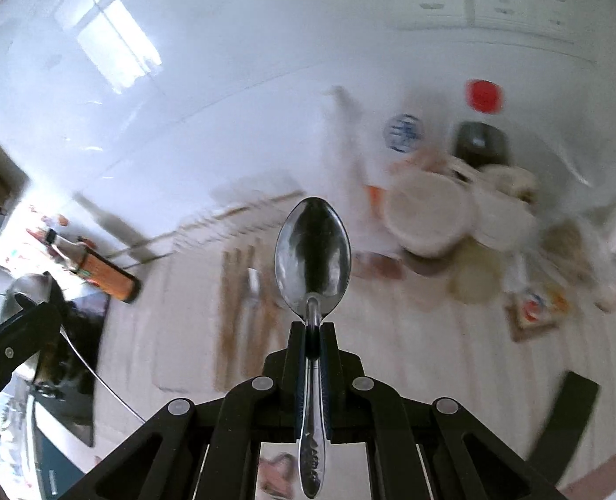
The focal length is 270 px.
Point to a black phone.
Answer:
[573, 414]

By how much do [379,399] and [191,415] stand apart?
57 millimetres

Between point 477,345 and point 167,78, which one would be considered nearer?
point 167,78

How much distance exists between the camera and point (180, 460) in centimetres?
4.7

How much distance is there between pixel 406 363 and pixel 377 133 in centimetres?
25.9

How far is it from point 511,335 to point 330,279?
28.3 cm

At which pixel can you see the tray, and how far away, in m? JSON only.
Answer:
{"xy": [182, 357], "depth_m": 0.393}

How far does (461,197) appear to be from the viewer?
190mm

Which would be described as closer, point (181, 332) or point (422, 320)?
point (422, 320)

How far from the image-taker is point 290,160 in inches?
14.13

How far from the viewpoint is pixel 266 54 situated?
226mm

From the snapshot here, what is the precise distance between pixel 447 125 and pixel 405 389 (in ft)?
1.09

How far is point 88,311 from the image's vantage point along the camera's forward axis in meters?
0.56

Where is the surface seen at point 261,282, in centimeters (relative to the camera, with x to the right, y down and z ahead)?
(-7.2, 5.0, 41.2)

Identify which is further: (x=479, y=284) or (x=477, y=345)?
(x=479, y=284)

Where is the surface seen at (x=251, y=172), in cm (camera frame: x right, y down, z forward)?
(-8.2, -11.2, 37.7)

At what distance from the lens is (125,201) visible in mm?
403

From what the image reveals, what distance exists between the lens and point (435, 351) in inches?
11.09

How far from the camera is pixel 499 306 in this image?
0.28 meters
